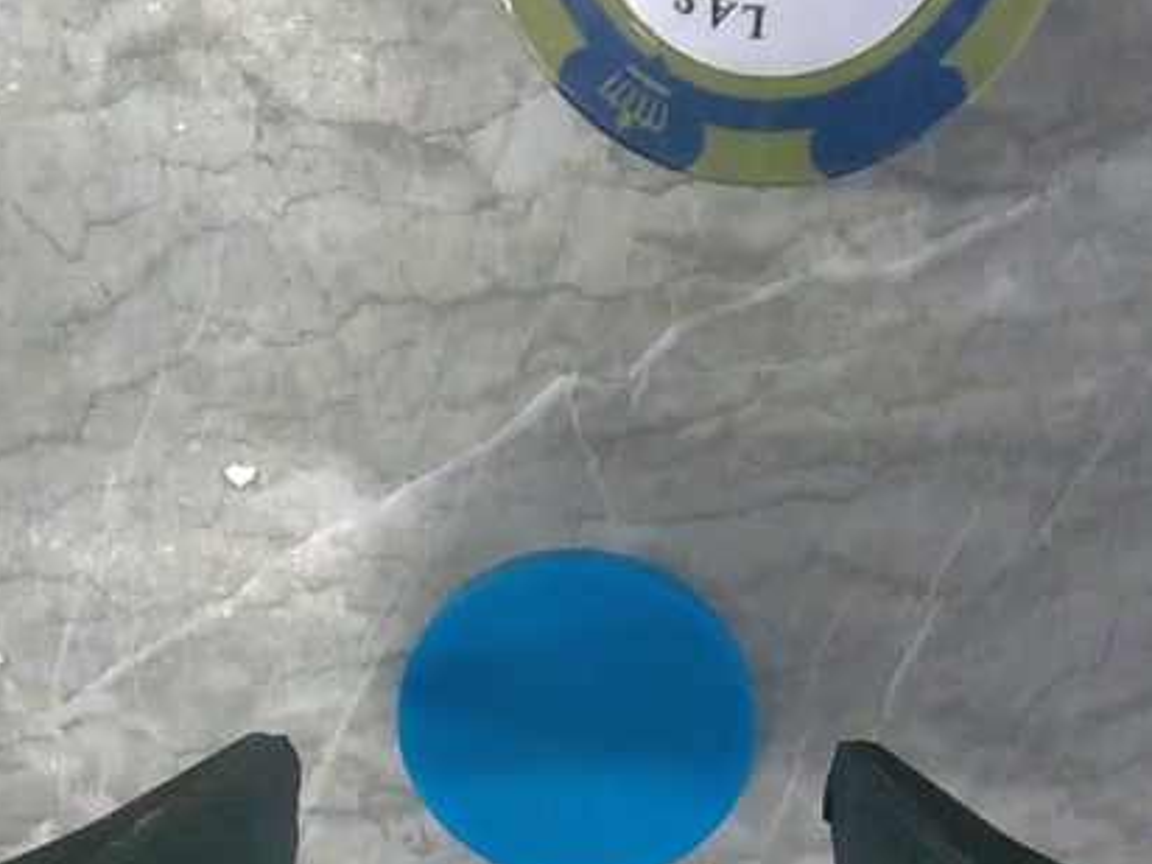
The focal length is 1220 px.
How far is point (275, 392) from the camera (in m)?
0.159
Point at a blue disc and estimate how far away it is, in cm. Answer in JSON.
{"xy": [577, 694], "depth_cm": 16.7}
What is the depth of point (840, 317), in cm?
15.2
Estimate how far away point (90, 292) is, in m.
0.156
